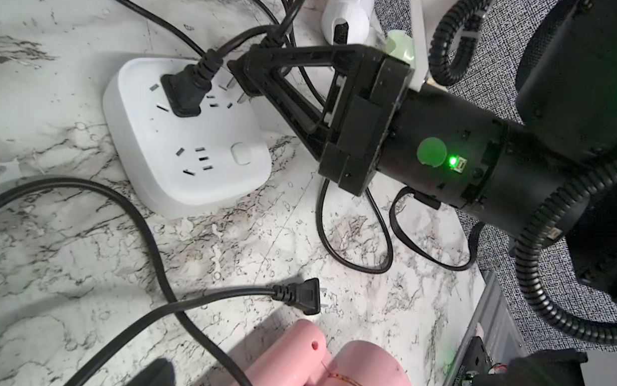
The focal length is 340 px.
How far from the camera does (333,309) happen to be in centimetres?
30.8

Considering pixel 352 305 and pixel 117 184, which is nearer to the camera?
pixel 117 184

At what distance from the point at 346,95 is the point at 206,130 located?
113 mm

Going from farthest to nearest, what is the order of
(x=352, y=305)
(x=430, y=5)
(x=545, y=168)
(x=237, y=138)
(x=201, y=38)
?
(x=352, y=305) > (x=201, y=38) > (x=237, y=138) > (x=430, y=5) > (x=545, y=168)

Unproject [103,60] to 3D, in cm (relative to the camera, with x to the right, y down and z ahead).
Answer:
(-13.4, -8.2, 23.0)

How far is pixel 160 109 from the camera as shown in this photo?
215 millimetres

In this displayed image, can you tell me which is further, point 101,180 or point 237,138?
point 237,138

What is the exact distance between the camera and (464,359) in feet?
1.446

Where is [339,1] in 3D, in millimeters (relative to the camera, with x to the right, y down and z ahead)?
(40, -223, 411)

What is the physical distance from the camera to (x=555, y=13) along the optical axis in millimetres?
128

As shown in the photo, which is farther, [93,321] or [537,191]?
[93,321]

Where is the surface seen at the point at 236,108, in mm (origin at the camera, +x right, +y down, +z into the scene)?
(-53, -60, 259)

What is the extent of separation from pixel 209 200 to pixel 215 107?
66mm

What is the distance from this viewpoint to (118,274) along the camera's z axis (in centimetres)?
19.9

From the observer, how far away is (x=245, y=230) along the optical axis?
26.7cm

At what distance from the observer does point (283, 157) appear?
1.059ft

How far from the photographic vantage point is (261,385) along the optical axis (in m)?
0.206

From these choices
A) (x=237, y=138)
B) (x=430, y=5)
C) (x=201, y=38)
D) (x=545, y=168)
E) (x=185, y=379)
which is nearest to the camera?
(x=545, y=168)

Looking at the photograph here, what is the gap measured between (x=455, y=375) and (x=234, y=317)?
1.053 feet

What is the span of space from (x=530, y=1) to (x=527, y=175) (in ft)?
1.841

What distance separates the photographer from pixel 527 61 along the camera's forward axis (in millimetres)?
146

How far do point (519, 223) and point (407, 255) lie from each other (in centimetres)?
28.0

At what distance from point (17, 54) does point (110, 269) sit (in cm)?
12.2
